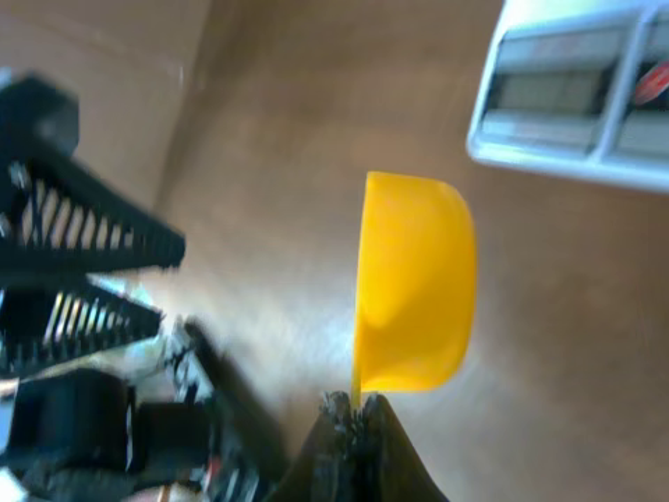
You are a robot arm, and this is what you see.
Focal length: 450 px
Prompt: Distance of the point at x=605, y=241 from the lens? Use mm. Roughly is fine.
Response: 188

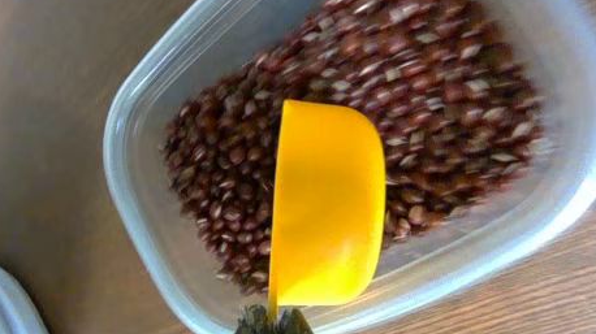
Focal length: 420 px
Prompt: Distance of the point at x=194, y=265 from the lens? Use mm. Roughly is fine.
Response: 172

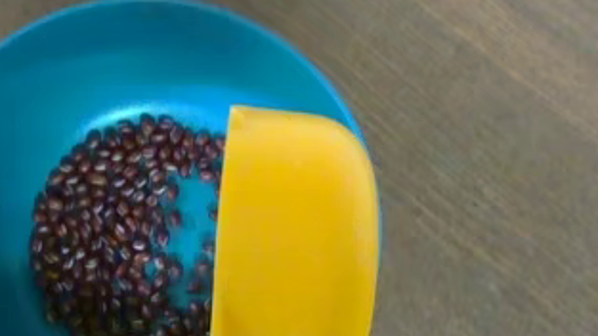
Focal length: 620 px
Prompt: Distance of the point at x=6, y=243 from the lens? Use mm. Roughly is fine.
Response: 249

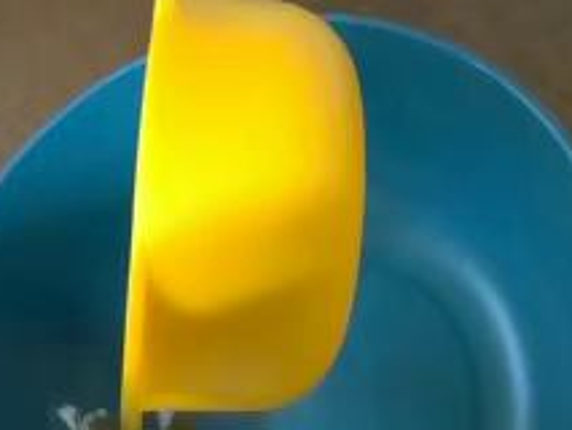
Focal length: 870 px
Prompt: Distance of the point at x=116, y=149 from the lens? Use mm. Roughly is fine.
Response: 254

